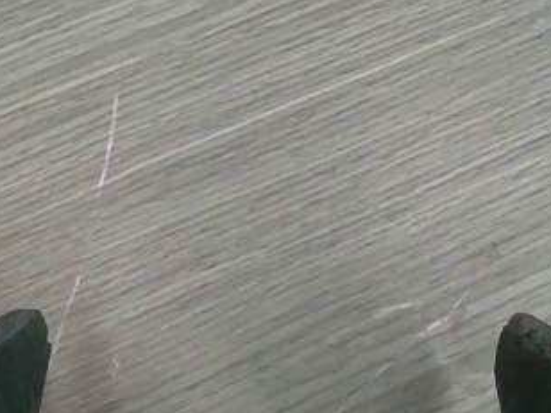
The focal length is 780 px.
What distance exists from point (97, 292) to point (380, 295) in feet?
0.227

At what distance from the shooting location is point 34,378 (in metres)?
0.144

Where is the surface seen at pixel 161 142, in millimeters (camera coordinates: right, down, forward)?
(-30, -17, 208)

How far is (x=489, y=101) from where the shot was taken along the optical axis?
213mm

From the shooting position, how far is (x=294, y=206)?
0.654 feet

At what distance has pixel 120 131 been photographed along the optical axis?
210 millimetres

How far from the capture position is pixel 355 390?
7.03 inches

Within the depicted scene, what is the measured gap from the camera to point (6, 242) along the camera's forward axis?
0.196 m

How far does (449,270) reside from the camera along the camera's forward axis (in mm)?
191

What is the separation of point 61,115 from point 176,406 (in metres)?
0.086

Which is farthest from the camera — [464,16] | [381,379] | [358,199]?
[464,16]

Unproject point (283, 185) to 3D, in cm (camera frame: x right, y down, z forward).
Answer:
(0.2, -0.5, 20.2)

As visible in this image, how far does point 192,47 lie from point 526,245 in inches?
4.18

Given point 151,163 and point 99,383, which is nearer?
point 99,383

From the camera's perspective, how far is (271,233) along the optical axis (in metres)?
0.196

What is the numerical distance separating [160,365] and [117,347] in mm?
11

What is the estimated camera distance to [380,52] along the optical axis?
220mm

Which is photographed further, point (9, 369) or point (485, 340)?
point (485, 340)

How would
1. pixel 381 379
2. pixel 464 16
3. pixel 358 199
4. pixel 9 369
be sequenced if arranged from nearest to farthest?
pixel 9 369, pixel 381 379, pixel 358 199, pixel 464 16

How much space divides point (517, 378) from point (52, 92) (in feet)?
0.477

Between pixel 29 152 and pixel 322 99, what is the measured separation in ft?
0.263

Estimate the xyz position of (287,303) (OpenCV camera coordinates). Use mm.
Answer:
(3, 24, 188)
